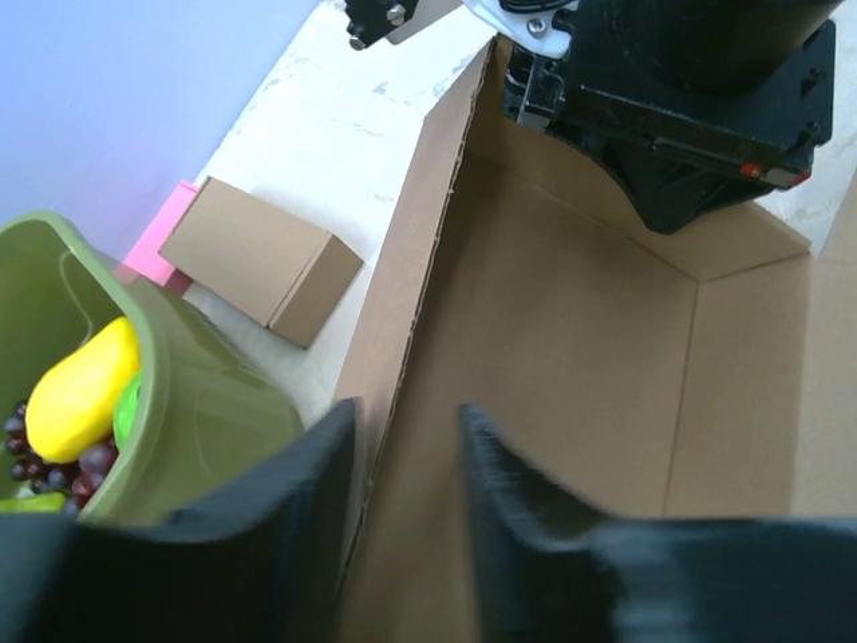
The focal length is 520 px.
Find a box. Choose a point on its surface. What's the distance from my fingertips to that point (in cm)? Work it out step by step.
Where the fingertips would meet: at (408, 412), depth ≈ 14.8 cm
Box: at (281, 268), depth ≈ 41.8 cm
Forward = object depth - fingertip depth = 41.8 - 14.8 = 27.0 cm
Right of the fingertips ≈ -11.6 cm
Down from the fingertips ≈ -7.0 cm
Total distance = √(forward² + right² + down²) = √(27.0² + (-11.6)² + (-7.0)²) = 30.2 cm
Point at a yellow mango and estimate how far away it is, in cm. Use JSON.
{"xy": [72, 401], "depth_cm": 36.1}
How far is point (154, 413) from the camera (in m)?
0.26
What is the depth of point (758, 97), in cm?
15.3
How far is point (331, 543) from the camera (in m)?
0.09
